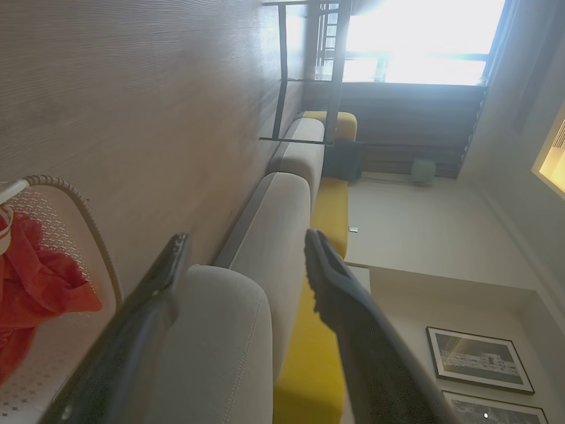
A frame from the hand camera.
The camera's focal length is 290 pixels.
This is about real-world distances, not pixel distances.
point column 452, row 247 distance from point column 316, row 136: 5.9 feet
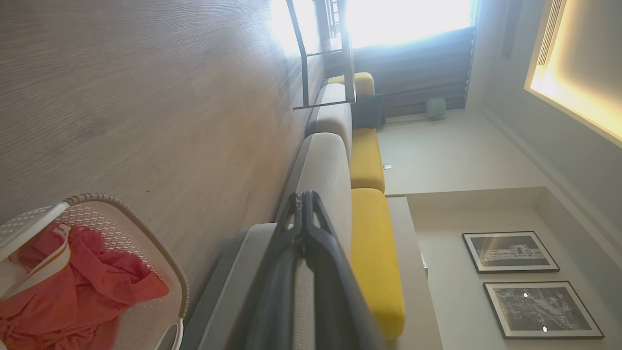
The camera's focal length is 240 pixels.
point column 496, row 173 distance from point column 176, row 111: 10.4 feet
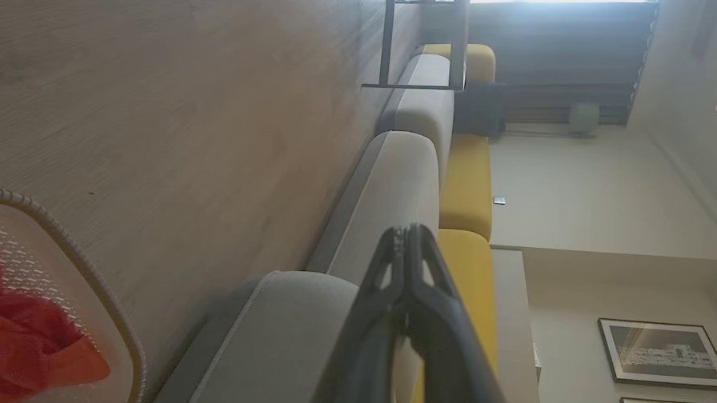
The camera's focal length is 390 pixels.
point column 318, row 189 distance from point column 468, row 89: 6.5 feet
